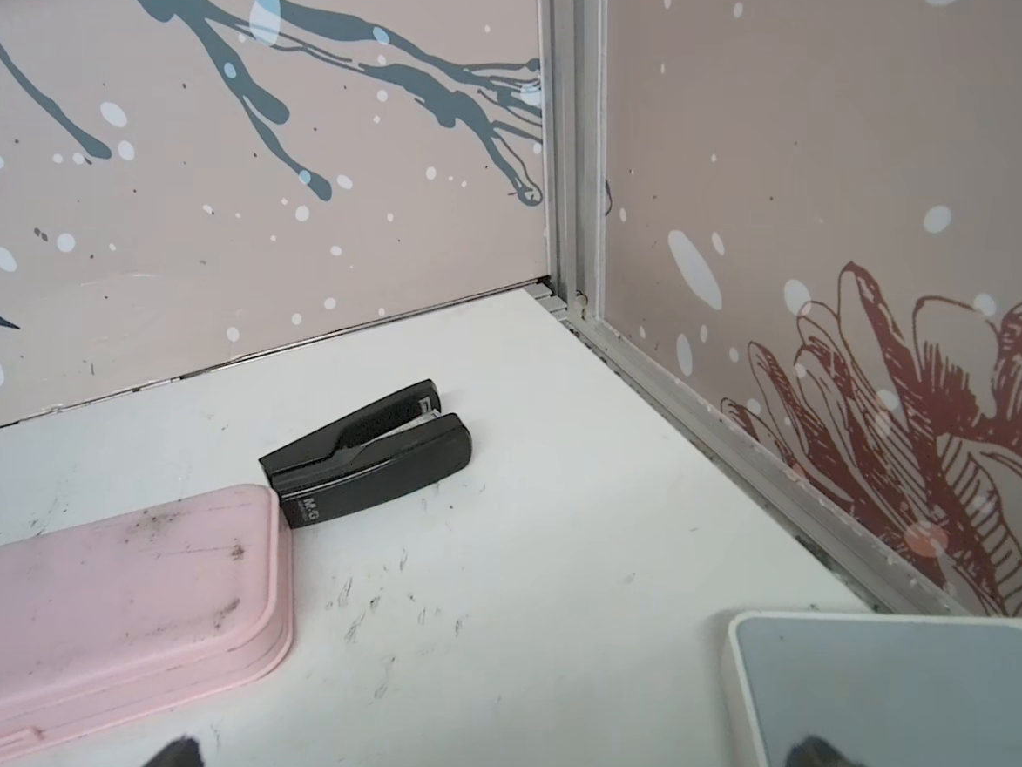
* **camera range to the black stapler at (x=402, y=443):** 11.8in
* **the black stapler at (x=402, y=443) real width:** 1.9in
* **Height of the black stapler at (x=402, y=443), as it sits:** 1.1in
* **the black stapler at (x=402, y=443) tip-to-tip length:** 3.8in
